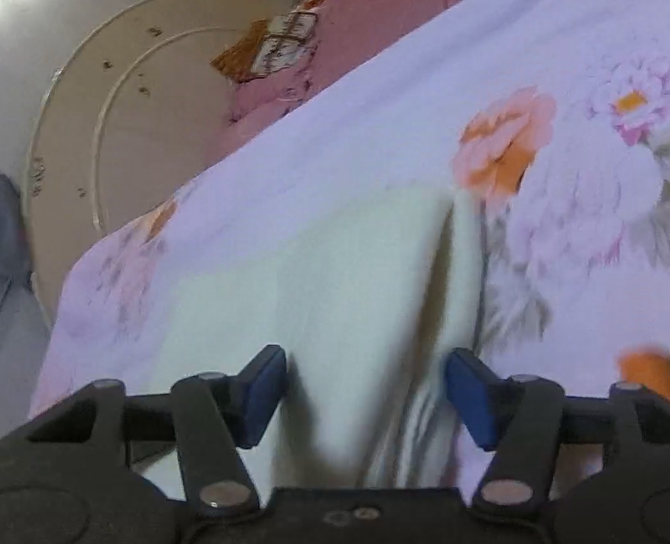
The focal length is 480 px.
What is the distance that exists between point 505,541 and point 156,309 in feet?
1.373

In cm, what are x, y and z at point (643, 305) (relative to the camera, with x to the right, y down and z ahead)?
(9.3, 1.1, 12.3)

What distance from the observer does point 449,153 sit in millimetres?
225

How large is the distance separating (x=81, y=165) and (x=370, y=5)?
0.972 meters

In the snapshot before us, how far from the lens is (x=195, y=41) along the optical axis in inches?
62.43

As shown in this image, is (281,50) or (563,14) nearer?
(563,14)

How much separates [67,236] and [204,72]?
2.664 feet

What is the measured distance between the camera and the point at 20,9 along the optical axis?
1151 mm

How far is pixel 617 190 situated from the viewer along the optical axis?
14.5cm

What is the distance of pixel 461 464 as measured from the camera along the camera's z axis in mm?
134

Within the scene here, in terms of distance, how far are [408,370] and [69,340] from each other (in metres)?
0.593

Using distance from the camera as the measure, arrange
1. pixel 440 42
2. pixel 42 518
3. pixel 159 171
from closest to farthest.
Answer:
pixel 42 518
pixel 440 42
pixel 159 171

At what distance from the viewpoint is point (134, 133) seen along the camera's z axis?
133.8 cm

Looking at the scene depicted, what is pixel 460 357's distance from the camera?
125 millimetres

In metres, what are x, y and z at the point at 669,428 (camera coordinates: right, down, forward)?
(0.062, 0.031, 0.071)

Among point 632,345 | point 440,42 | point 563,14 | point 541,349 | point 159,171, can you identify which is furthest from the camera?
point 159,171

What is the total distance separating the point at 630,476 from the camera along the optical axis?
54mm

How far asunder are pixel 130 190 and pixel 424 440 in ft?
4.403

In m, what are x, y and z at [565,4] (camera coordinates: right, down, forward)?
(0.120, -0.141, 0.201)

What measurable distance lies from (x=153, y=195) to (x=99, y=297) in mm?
857

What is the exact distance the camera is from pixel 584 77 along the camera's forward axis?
17.5 cm

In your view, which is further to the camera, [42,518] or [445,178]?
[445,178]

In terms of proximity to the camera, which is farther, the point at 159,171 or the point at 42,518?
the point at 159,171
